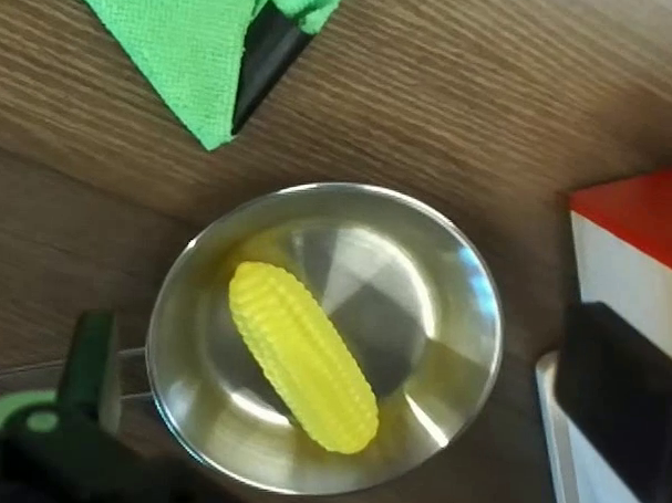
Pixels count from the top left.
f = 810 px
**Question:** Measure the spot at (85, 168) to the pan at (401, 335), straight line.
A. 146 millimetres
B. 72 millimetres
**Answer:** A

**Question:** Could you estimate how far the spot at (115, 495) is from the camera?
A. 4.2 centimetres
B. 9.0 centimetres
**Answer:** B

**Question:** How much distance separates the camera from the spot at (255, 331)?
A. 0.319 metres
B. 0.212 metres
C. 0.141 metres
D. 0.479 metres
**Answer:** A

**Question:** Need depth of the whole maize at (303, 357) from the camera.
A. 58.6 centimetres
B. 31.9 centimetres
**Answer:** B

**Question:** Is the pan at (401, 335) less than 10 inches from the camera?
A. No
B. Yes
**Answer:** A

